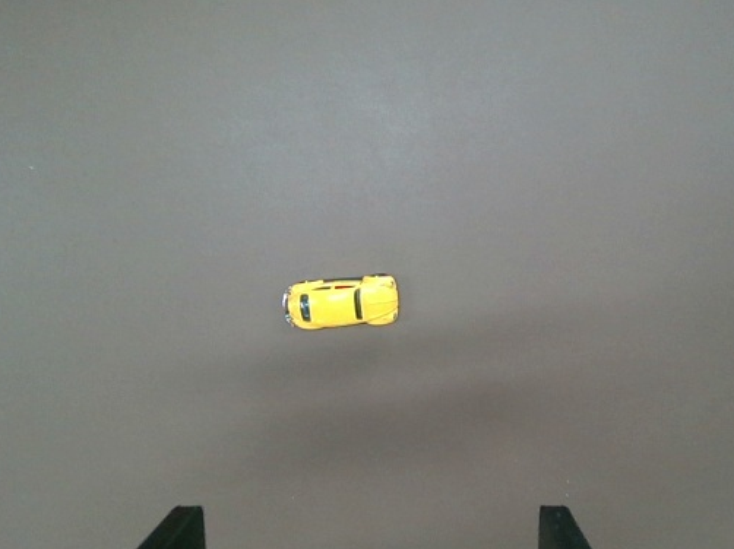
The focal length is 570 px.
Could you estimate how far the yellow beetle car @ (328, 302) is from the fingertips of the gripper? About 377 mm from the yellow beetle car @ (328, 302).
